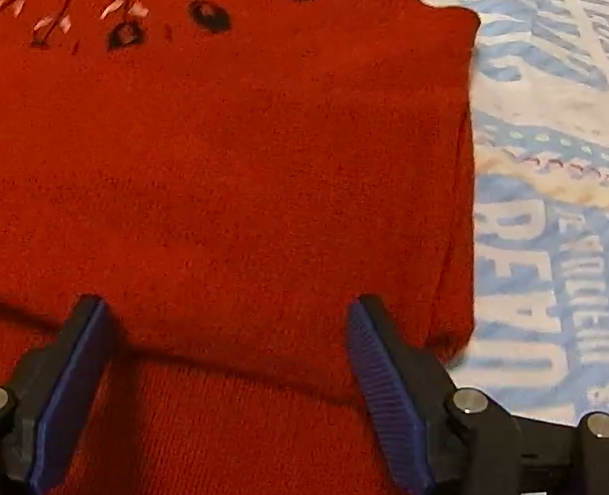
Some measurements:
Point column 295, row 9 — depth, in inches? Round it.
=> 8
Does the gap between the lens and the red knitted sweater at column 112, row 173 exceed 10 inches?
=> nope
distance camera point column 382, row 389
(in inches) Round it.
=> 4
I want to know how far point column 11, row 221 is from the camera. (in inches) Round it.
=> 5
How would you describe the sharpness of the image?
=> The image is somewhat soft and grainy, with fine details lacking crispness.
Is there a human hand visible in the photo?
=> No, there is no human hand visible in the photo.
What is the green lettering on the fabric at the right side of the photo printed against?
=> The lettering is white, against blue.
